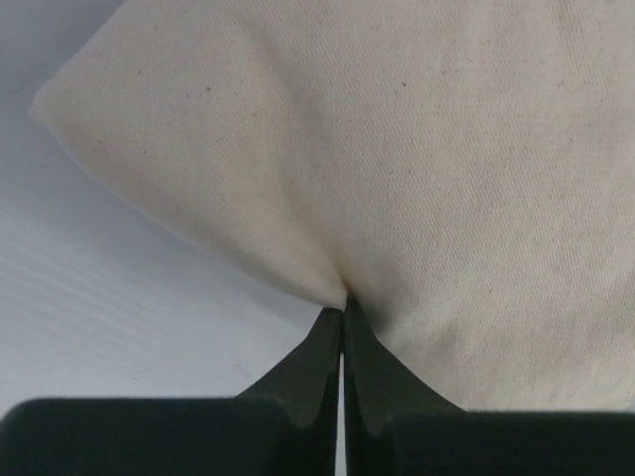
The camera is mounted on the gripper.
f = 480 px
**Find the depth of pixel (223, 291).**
19.0 cm

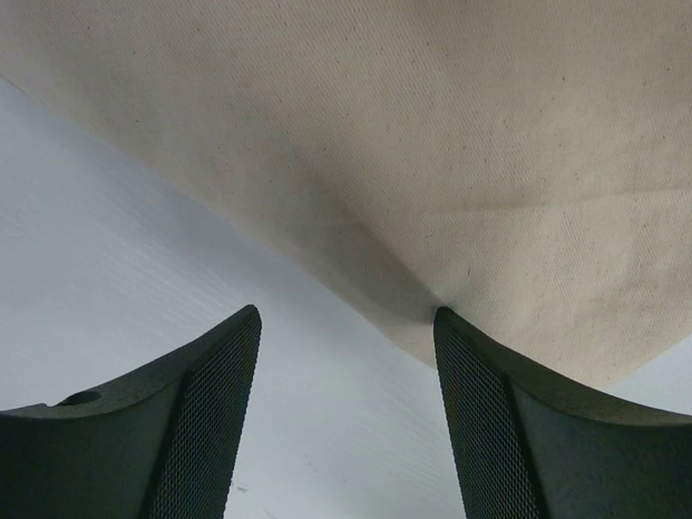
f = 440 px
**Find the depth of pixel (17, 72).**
12.6 cm

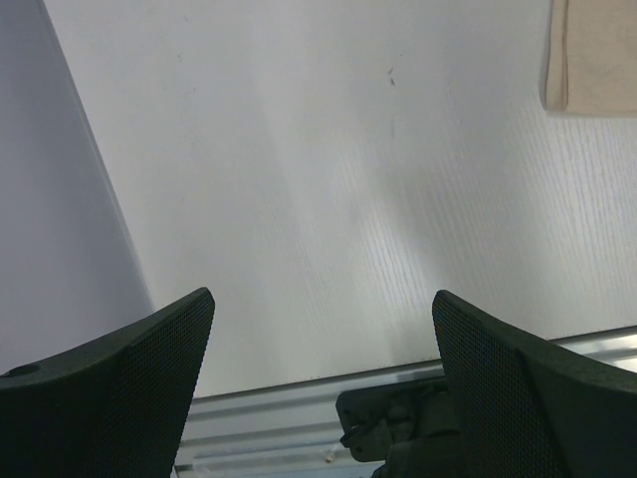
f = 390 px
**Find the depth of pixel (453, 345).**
12.4 cm

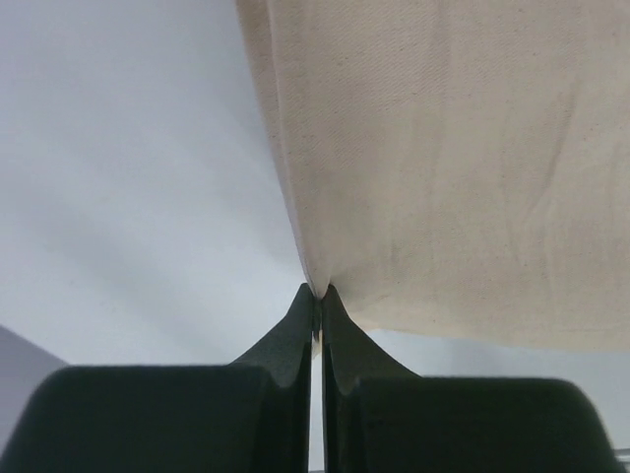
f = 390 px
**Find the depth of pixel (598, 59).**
11.1 cm

